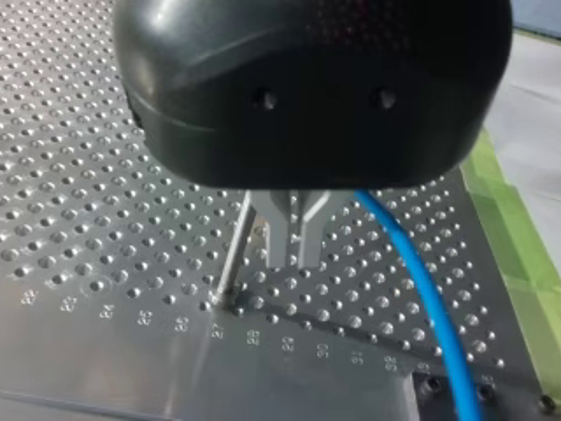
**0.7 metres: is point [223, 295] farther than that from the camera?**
No.

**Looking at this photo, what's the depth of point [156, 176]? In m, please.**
The depth of point [156, 176] is 0.367 metres.

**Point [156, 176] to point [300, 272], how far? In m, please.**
The straight-line distance between point [156, 176] and point [300, 272] is 0.121 metres.

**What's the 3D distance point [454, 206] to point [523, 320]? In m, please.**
Point [454, 206] and point [523, 320] are 0.110 metres apart.

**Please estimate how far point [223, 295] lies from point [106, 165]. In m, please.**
The vector from point [223, 295] to point [106, 165] has a length of 0.135 metres.

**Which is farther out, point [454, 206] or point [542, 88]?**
Seen from the camera, of point [454, 206] and point [542, 88] the further one is point [542, 88].

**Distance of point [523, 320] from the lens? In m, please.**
Along the camera's viewing axis, point [523, 320] is 0.358 metres out.

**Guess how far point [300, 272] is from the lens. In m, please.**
Measured from the camera, point [300, 272] is 0.337 metres away.

